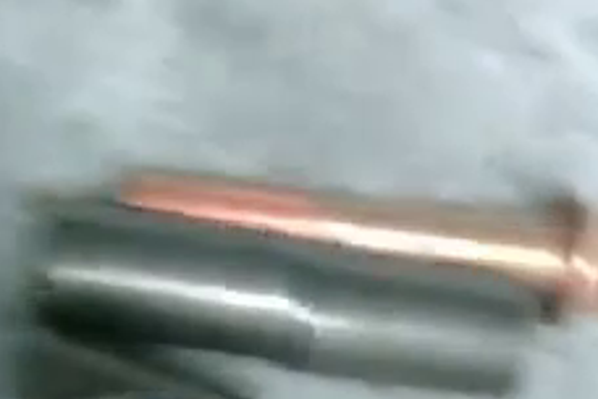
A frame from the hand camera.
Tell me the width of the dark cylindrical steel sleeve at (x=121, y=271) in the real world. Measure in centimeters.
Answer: 1.7cm.
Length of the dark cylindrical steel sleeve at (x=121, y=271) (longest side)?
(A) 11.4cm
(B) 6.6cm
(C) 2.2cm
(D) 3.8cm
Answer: B
